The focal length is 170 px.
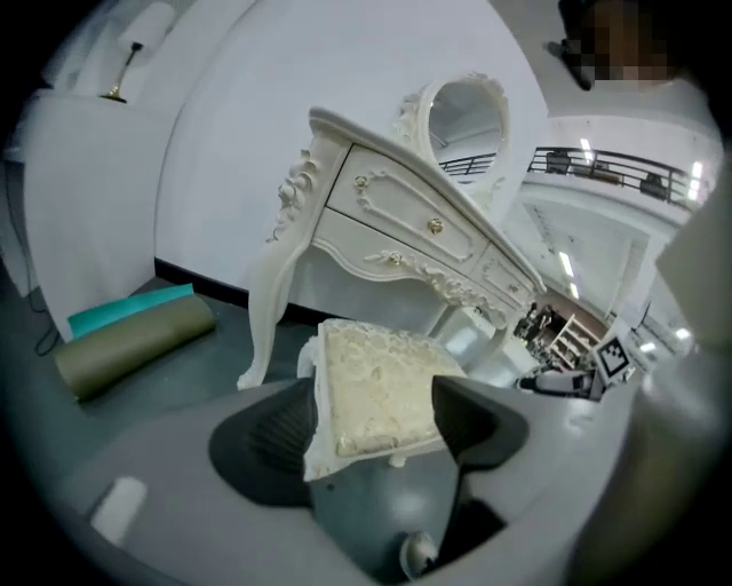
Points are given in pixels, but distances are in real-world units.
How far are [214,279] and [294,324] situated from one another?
1.458 ft

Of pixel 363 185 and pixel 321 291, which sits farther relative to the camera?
pixel 321 291

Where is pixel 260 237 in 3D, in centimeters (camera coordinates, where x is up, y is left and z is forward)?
(22.7, 44.7, 60.9)

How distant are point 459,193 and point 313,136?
0.898 feet

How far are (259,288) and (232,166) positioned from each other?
0.571 m

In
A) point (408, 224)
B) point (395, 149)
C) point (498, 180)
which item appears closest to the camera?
point (395, 149)

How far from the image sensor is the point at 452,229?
1.124 feet

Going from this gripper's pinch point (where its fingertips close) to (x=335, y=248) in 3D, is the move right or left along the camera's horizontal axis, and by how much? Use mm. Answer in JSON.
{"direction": "left", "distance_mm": 72}

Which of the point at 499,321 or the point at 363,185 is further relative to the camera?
the point at 499,321

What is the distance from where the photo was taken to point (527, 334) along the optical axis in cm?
422.5

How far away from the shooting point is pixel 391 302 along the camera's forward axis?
0.915m

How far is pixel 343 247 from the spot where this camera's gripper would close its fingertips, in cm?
24.1

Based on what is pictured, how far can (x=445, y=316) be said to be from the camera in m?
0.964

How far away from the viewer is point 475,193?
67.0 centimetres

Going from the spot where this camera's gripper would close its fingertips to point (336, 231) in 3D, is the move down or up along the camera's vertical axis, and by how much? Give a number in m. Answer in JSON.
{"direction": "up", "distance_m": 0.162}

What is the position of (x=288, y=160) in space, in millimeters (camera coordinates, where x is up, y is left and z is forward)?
(479, 297, 498)

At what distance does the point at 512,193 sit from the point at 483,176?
0.846 feet

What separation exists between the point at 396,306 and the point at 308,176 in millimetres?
780

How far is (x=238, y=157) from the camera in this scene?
0.440 metres

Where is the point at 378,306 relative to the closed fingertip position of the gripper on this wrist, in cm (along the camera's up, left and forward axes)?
(-1.3, -2.8, 79.8)

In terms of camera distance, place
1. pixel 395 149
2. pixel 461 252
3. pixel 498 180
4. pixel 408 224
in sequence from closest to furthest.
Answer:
1. pixel 395 149
2. pixel 408 224
3. pixel 461 252
4. pixel 498 180

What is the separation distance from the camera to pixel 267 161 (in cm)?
48.0

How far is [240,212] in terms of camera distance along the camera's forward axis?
0.543 meters

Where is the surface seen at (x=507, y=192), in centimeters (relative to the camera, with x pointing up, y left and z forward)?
(53.5, -71.9, 69.9)

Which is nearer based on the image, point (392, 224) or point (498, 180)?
point (392, 224)

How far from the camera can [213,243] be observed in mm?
566

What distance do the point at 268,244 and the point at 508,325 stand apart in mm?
814
